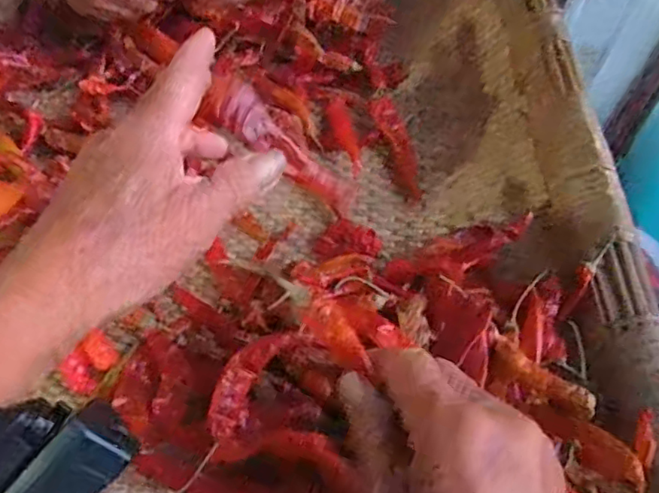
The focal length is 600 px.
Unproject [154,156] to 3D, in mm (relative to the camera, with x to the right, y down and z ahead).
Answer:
(-68, -35, 232)

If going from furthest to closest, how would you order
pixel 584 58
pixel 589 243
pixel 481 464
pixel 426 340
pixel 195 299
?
pixel 584 58, pixel 195 299, pixel 589 243, pixel 426 340, pixel 481 464

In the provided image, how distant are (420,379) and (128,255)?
0.383ft

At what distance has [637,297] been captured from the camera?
33.1 centimetres

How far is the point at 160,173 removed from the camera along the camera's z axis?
0.763 feet

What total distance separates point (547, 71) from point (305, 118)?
0.640 ft

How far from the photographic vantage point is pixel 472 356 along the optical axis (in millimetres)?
308

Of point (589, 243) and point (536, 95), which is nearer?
point (589, 243)

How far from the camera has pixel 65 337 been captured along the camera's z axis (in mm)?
216

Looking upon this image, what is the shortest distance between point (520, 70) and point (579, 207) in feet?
0.46

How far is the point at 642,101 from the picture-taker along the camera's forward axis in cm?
91.3

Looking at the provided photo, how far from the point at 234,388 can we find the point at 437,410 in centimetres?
13.7

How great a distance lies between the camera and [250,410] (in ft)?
1.06

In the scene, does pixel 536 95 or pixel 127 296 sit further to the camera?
pixel 536 95

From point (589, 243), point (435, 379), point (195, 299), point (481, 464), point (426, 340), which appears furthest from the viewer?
point (195, 299)

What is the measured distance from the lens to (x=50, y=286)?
0.685ft

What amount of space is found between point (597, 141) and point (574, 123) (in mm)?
24

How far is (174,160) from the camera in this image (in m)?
0.24

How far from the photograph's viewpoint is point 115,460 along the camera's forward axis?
23.4 centimetres

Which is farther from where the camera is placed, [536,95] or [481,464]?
[536,95]

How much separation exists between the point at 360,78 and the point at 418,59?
0.219 feet

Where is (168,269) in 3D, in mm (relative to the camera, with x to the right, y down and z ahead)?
(-62, 9, 231)

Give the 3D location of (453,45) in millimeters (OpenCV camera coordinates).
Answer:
(112, -182, 537)
